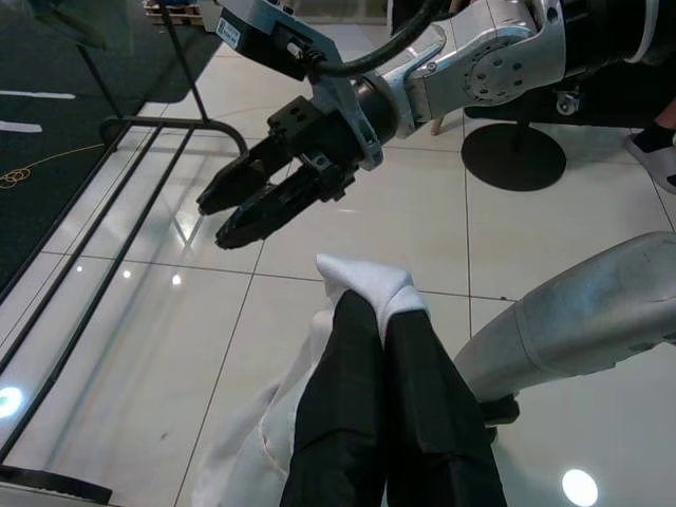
Input: Which of the point at (157, 204) and the point at (654, 262) is at the greater distance from the camera?
Output: The point at (157, 204).
Input: What distance separates the point at (625, 329) from the camera? A rough figure will do.
Output: 364 mm.
Input: Which is farther from the spot the photo was taken from, the point at (350, 150) or the point at (69, 198)?
Output: The point at (69, 198).
Input: I'd like to know the distance between the point at (15, 254) and the point at (69, 198). A rough figure will do.
Output: 215 mm.
Input: Could you tell me how far apart the point at (157, 204) and the point at (350, 150) really are? A rough figure will do.
Output: 1122 mm.
Input: If I drew a straight line from the point at (625, 329) to the point at (654, 262), how long would it be? A rough figure will do.
Output: 61 mm.
